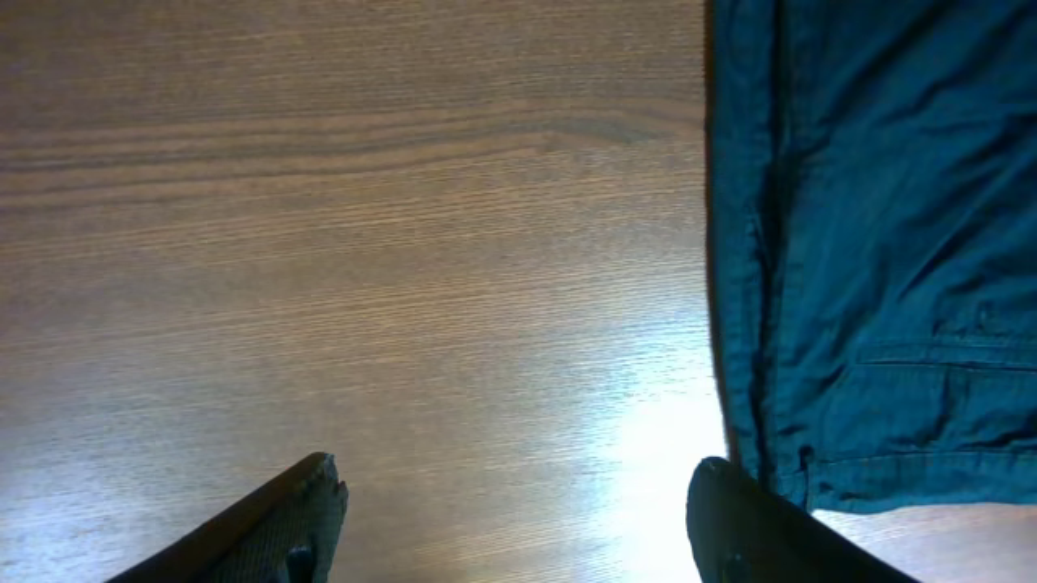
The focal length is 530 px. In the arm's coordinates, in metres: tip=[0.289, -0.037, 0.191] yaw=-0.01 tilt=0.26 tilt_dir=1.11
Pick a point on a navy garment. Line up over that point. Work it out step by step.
Navy garment: at (872, 114)
Where the gripper would land: (473, 283)
Error right in the image ≈ 0.212 m
Error up in the image ≈ 0.092 m
Image right, in the arm's axes = (cos(yaw), sin(yaw)) = (cos(-0.01), sin(-0.01)) = (1.000, -0.010)
Image up, in the arm's axes = (-sin(yaw), cos(yaw)) = (0.010, 1.000)
Move = error right * image right + error up * image up = 0.212 * (1.000, -0.010) + 0.092 * (0.010, 1.000) = (0.213, 0.090) m
Target = tip + move = (0.289, -0.037) + (0.213, 0.090) = (0.502, 0.053) m
Distance to move = sqrt(0.213^2 + 0.090^2) = 0.231 m
Lined up before the move (within 0.02 m)? 0.231 >= 0.02, so no
